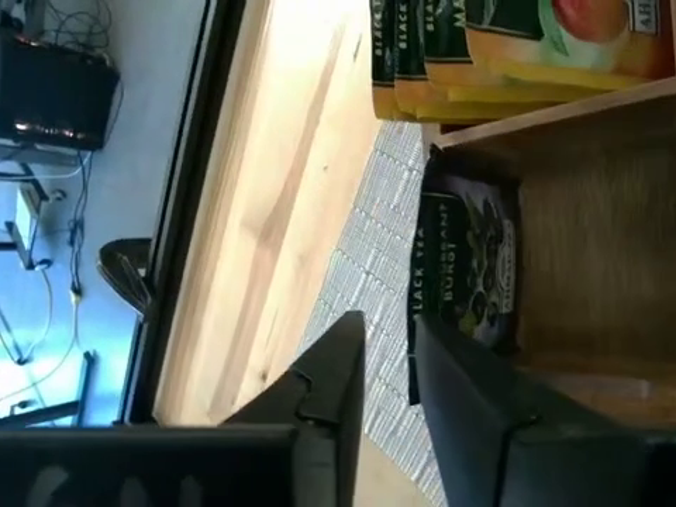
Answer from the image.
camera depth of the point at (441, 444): 0.08 m
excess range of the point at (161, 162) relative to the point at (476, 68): 2.15 m
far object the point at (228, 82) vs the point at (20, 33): the point at (20, 33)
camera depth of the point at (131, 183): 2.50 m
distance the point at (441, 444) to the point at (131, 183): 2.69 m
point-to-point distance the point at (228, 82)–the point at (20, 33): 2.87 m
